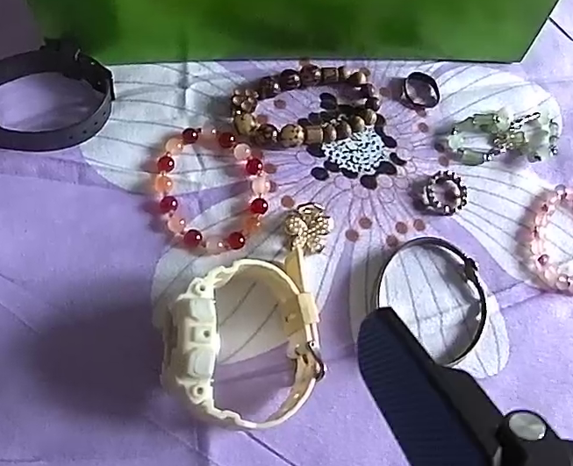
Question: What's the camera depth reading for the empty green box at [290, 14] in mm? Roughly is fine.
Answer: Around 243 millimeters.

Question: I'd like the distance from the camera to the cream watch at [233, 343]. (in mm) Roughly is fine.
Answer: Around 226 millimeters.

Question: Depth of the spot at pixel [489, 217] from the viewer in mm? Roughly is fine.
Answer: Around 262 millimeters.

Question: From where this photo was taken, how far away is the spot at pixel [290, 13] in mm? Roughly is fine.
Answer: Around 242 millimeters.

